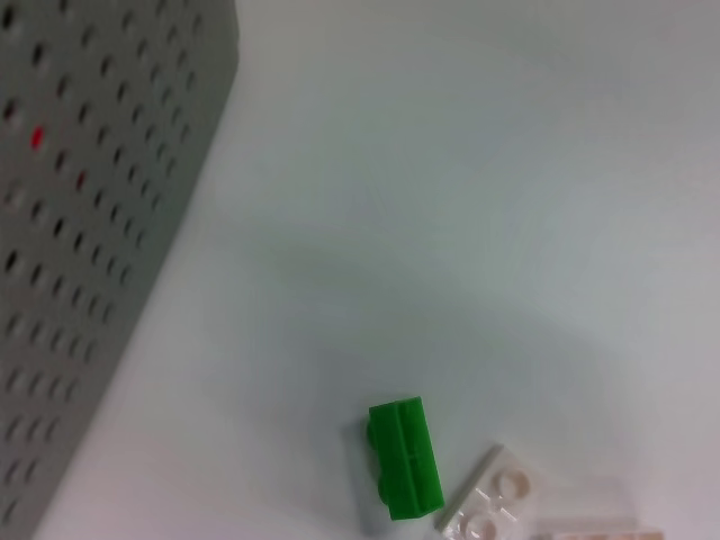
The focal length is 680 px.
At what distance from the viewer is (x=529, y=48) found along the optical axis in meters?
0.235

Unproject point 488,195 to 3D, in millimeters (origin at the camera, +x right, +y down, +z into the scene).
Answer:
(44, -26, 224)

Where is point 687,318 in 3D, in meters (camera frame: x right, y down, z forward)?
(0.105, 0.014, 0.217)

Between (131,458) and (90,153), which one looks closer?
(90,153)

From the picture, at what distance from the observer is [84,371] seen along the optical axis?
0.567 feet

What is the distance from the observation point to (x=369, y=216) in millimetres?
221

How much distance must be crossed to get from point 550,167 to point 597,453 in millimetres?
92

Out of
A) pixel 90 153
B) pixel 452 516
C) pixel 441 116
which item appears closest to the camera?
pixel 90 153

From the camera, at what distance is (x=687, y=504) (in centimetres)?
20.5

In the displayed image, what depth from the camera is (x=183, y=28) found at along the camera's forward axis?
0.155 m

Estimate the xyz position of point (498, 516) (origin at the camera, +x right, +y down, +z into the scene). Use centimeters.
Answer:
(4.1, 6.8, 19.4)

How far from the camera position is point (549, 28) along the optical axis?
23.7 cm

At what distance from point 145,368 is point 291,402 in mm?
45

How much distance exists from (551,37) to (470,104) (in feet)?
0.124

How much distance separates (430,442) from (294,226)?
79 millimetres

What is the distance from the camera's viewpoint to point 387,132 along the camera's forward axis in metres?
0.227

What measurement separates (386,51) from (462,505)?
14.8 centimetres

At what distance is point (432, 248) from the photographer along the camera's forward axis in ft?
0.719

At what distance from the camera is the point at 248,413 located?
0.206 m

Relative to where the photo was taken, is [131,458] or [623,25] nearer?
[131,458]

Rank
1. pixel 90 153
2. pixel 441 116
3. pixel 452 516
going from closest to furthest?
1. pixel 90 153
2. pixel 452 516
3. pixel 441 116

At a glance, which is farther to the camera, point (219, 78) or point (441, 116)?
point (441, 116)

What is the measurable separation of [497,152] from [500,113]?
0.014 meters
